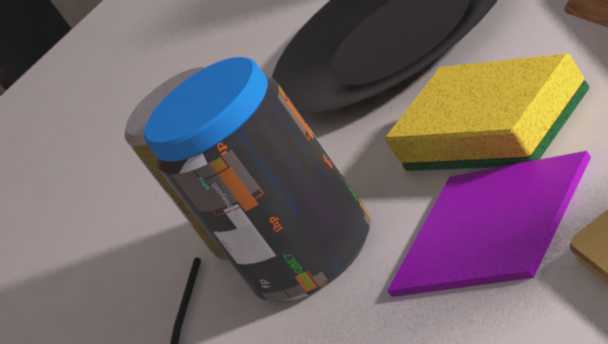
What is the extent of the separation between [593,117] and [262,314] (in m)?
0.233

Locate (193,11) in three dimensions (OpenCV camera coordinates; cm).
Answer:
(-9.8, -14.2, 155.8)

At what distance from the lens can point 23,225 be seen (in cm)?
139.5

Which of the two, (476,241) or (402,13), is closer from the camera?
(476,241)

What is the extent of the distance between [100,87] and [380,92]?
39.2 centimetres

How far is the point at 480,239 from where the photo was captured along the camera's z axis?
0.992 metres

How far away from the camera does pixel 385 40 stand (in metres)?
1.275

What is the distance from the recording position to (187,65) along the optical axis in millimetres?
1465

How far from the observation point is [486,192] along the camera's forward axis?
3.376 ft

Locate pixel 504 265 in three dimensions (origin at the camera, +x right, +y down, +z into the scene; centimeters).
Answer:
(10.9, 5.1, 95.9)

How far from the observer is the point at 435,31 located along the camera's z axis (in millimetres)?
1240

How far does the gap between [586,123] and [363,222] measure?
0.146 m

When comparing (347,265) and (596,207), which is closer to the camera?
(596,207)

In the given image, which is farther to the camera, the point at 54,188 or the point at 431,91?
the point at 54,188

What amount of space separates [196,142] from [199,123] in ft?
0.037

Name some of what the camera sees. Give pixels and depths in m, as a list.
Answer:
- jar (257, 180): 1.017 m
- sponge (488, 113): 1.052 m

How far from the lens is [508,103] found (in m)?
1.048

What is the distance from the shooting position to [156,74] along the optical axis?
1.489 m
